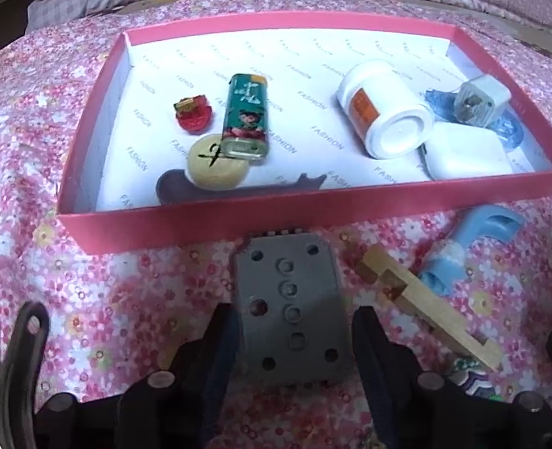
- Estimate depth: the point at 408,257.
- 15.1 cm
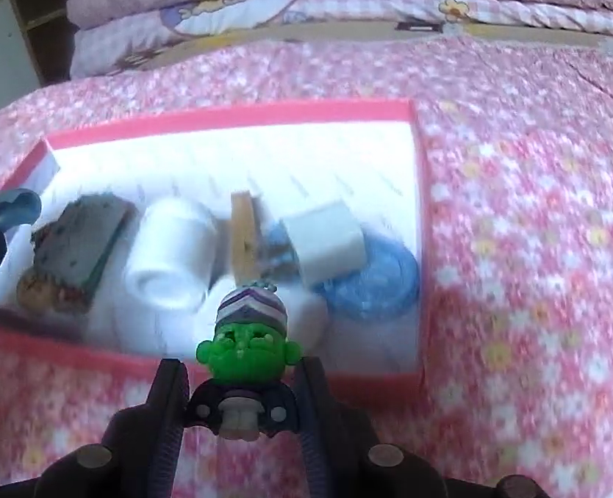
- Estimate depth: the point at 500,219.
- 22.9 cm
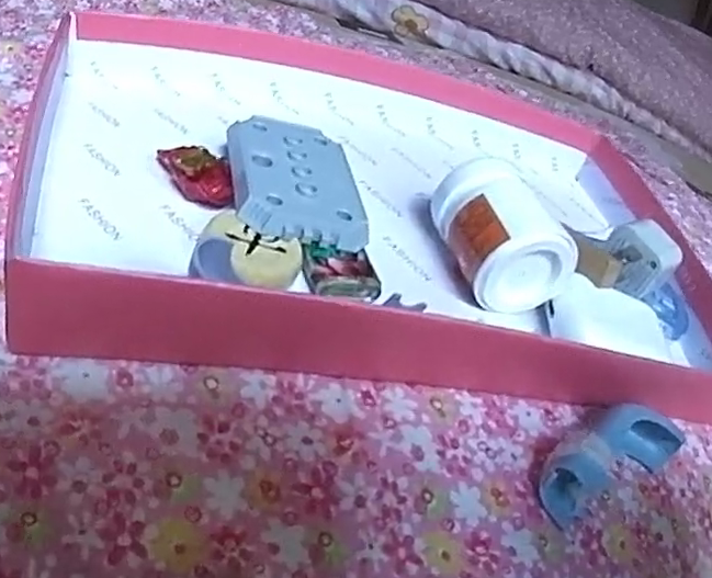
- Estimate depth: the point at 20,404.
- 14.9 cm
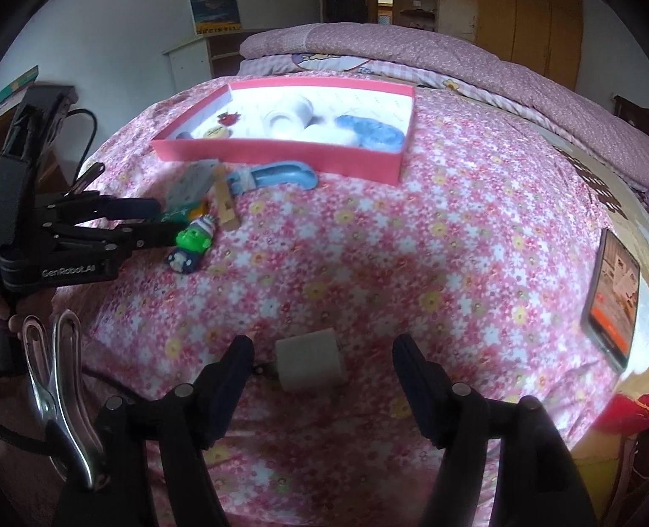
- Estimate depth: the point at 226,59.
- 109.5 cm
